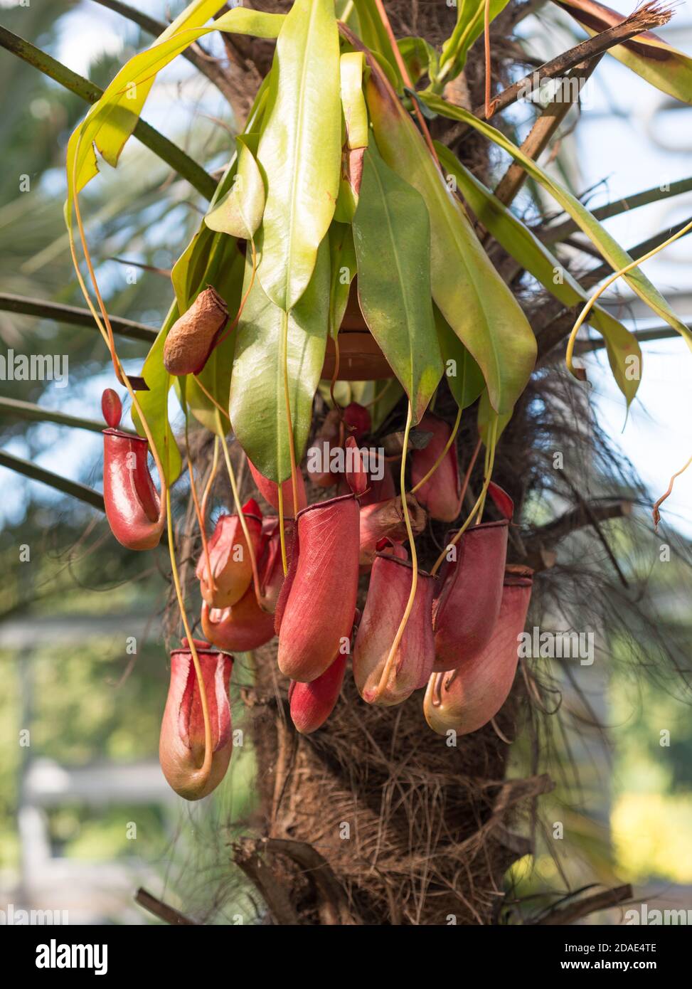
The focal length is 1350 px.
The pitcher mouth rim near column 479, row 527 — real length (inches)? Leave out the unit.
2
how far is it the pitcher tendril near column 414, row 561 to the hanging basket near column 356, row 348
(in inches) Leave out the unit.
9
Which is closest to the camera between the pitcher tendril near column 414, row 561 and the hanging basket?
pitcher tendril
